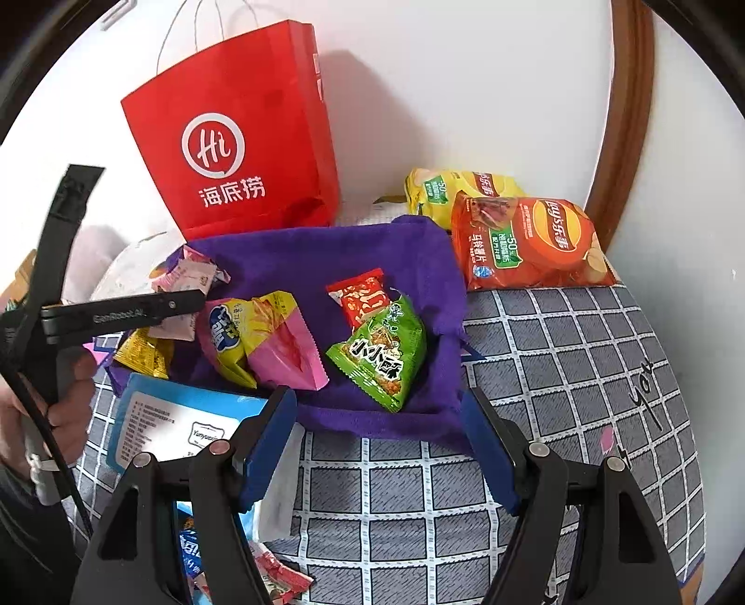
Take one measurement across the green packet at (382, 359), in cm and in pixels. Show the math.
Physical span ≈ 6.9 cm
Edge pixels: (357, 386), (421, 320)
Span in the image = √((421 - 357)² + (386 - 320)²) = 92 px
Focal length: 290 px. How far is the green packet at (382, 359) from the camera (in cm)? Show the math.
Distance = focal length · physical span / span in the image = 290 · 6.9 / 92 = 21.8 cm
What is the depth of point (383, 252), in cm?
29.8
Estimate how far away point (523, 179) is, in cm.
39.6
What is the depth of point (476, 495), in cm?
16.1
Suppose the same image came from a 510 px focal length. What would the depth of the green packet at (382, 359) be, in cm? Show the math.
Distance = focal length · physical span / span in the image = 510 · 6.9 / 92 = 38.2 cm
